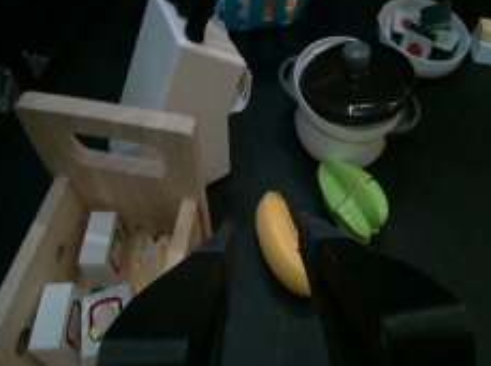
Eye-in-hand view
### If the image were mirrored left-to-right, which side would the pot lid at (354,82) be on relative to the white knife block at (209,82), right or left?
Left.

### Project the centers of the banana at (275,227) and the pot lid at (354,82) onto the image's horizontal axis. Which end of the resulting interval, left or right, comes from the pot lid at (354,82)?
Right.

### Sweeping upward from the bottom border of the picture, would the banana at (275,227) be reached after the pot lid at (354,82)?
No.

